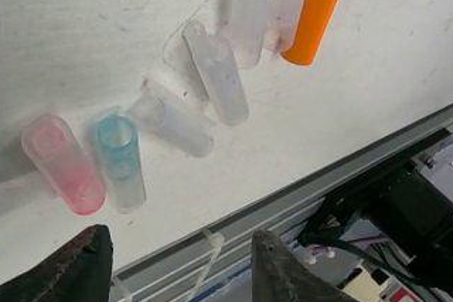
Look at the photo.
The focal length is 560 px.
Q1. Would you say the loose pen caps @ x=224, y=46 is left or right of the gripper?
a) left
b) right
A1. b

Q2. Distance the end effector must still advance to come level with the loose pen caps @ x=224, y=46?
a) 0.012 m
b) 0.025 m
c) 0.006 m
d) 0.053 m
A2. d

